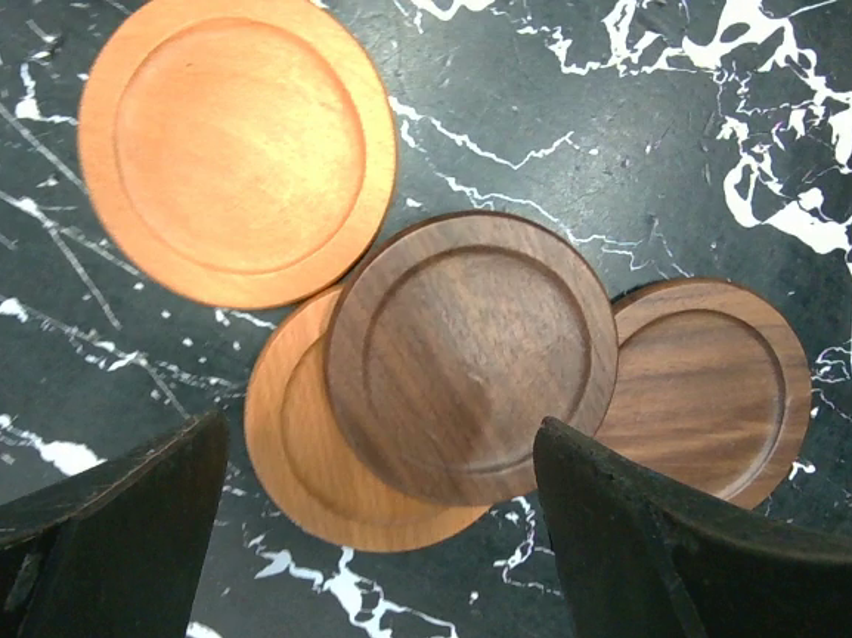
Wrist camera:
Input: What horizontal direction, left or right, takes the dark brown coaster near (470, 356) to the orange-brown coaster near (294, 473) in this picture?
Output: Left
Input: In screen terms, is the dark brown coaster near (470, 356) up or down from the orange-brown coaster near (294, 473)?
Output: Up
